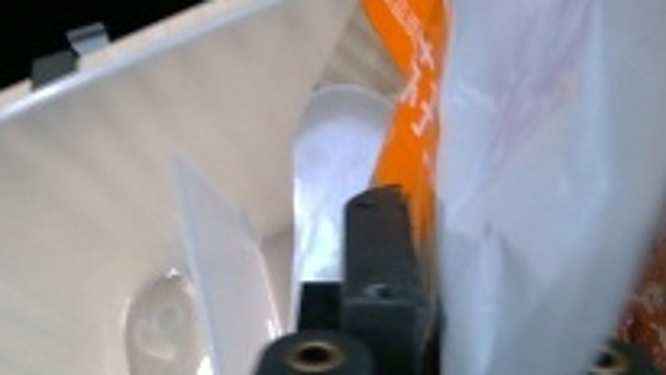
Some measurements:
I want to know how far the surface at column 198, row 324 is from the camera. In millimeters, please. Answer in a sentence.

The surface at column 198, row 324 appears at a camera distance of 244 millimeters.

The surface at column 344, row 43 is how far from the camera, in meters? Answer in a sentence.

Measured from the camera, the surface at column 344, row 43 is 0.185 meters away.

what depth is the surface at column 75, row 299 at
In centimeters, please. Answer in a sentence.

The camera is separated from the surface at column 75, row 299 by 23.0 centimeters.

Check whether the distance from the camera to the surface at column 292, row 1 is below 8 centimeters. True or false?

false

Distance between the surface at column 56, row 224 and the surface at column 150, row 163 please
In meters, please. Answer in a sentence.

The actual distance between the surface at column 56, row 224 and the surface at column 150, row 163 is close to 0.035 meters.

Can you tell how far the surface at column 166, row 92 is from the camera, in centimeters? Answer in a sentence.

Relative to the camera, the surface at column 166, row 92 sits at a depth of 19.2 centimeters.

